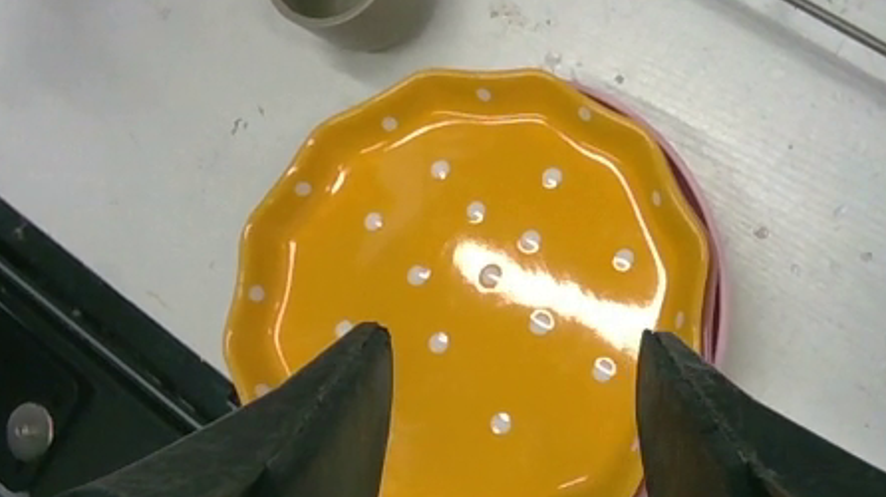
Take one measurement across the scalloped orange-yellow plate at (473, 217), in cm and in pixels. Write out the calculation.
Actual size ≈ 19.6 cm
Edge pixels: (325, 122), (635, 492)
Size in the image = √((635 − 325)² + (492 − 122)²) = 483 px
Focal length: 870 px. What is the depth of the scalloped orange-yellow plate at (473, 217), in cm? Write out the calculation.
Depth = focal length × actual size ÷ size in the image = 870 × 19.6 ÷ 483 = 35.3 cm
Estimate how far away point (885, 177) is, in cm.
35.6
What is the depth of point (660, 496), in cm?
11.9
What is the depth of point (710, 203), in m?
0.374
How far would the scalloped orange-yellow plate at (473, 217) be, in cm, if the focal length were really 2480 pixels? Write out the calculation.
Depth = focal length × actual size ÷ size in the image = 2480 × 19.6 ÷ 483 = 100.6 cm
